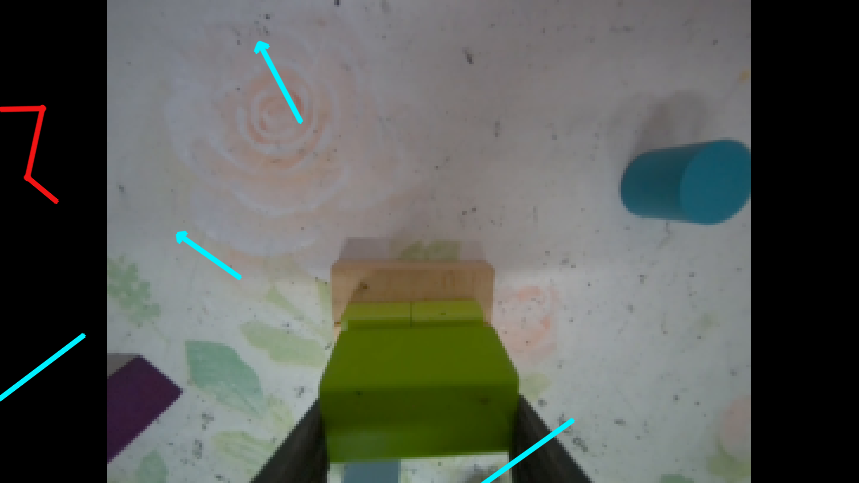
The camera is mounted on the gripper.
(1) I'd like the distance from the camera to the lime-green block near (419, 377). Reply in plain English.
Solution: About 0.080 m from the camera.
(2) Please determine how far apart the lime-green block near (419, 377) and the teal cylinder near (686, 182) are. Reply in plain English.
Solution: I get 0.120 m.
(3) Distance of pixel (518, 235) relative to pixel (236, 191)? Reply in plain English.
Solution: Somewhere around 0.137 m.
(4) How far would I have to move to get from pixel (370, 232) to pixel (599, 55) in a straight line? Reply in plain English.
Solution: 0.127 m
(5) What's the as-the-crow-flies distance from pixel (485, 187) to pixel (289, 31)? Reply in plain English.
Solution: Roughly 0.105 m.
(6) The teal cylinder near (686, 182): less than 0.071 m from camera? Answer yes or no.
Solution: No
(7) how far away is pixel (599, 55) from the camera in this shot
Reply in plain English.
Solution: It's 0.126 m away.
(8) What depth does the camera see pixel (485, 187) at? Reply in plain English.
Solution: Depth: 0.133 m.
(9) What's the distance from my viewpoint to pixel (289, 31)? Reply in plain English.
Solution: Approximately 0.116 m.
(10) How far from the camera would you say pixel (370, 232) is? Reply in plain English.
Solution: It's about 0.133 m away.
